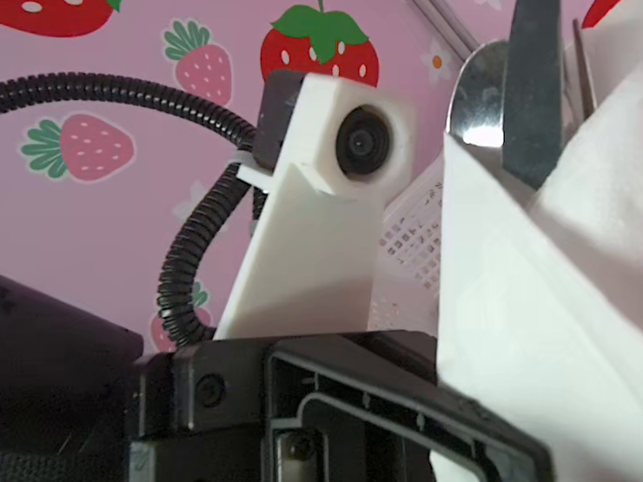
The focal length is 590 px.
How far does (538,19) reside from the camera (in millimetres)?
117

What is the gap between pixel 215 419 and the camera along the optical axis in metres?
0.15

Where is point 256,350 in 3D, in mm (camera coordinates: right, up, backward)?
(-14, -26, -161)

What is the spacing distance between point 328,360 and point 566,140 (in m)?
0.08

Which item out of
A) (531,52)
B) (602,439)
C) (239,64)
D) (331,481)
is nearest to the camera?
(602,439)

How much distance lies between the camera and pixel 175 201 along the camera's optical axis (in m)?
0.73

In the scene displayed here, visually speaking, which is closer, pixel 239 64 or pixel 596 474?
pixel 596 474

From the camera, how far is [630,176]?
0.349ft

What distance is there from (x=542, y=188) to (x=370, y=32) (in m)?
0.75

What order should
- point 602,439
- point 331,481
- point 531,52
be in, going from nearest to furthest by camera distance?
point 602,439
point 531,52
point 331,481

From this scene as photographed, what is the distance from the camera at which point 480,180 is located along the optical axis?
125 mm

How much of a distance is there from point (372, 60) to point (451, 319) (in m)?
0.74

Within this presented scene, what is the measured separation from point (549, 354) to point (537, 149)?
0.133 ft

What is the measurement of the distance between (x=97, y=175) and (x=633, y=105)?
2.141 feet

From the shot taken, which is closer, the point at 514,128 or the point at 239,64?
the point at 514,128

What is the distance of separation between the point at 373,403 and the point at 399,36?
2.537ft

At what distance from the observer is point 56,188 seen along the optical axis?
2.233 ft

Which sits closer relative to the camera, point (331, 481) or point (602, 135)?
point (602, 135)

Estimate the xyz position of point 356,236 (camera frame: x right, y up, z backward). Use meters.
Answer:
(0.013, 0.001, -0.188)

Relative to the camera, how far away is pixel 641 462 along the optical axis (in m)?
0.09

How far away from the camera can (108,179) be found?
0.70 metres

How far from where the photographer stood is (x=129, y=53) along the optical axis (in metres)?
0.70

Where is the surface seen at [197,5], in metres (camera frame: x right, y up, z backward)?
(-0.130, 0.252, -0.720)
